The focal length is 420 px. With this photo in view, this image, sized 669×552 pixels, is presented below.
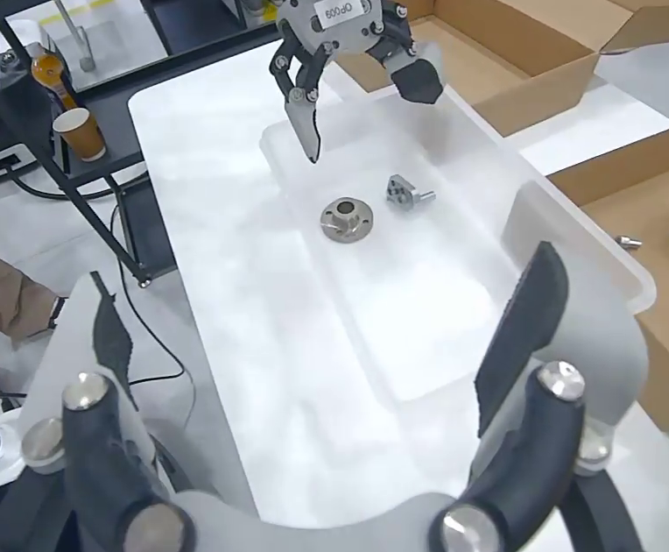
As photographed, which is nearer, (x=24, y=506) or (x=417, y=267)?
(x=24, y=506)

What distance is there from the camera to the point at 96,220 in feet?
3.29

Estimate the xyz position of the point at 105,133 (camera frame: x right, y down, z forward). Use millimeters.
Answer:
(-533, -321, 935)

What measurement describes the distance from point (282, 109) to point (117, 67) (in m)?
1.78

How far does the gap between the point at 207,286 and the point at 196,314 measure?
3.0 centimetres

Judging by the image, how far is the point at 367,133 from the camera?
482 millimetres

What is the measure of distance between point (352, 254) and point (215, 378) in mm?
166

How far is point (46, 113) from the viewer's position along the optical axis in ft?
4.51

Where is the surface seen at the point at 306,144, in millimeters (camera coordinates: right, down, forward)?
(-24, -106, 340)

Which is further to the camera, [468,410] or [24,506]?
[468,410]

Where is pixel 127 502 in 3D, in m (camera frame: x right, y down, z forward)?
(-0.032, 0.035, 0.068)

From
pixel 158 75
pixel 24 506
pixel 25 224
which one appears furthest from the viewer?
pixel 25 224

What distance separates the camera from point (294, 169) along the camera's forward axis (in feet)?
1.57

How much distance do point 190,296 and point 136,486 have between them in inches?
14.36

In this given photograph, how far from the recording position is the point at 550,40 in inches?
19.81

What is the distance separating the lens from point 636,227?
0.41m

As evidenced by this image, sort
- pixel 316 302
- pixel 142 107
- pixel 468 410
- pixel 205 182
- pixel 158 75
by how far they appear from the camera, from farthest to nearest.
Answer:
pixel 158 75 → pixel 142 107 → pixel 205 182 → pixel 316 302 → pixel 468 410

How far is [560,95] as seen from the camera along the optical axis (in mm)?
487

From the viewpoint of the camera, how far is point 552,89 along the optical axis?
1.547 feet

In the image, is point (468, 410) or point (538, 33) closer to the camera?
point (468, 410)

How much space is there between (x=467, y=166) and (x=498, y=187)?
54 millimetres

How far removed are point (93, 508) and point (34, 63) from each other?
1.08 meters

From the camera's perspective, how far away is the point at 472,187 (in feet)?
1.40
